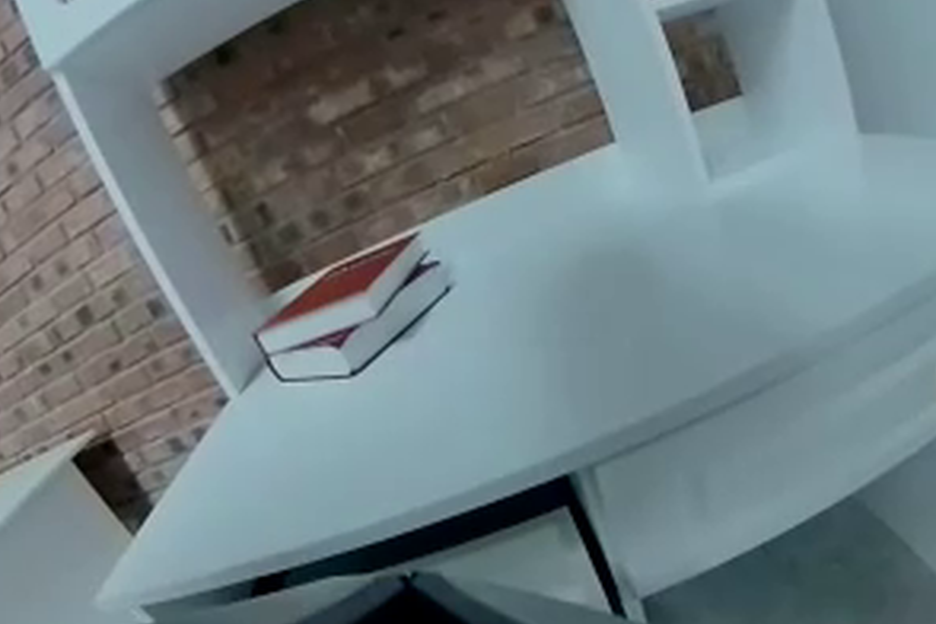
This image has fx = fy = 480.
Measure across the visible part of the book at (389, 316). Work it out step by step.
Physical size ~ 25.3 cm
Endpoints: (288, 379), (451, 279)
Apparent size = sqrt((451 - 288)**2 + (379 - 279)**2) = 191 px
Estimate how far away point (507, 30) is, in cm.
74.8
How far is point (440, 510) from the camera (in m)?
0.29
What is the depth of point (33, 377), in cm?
97.2
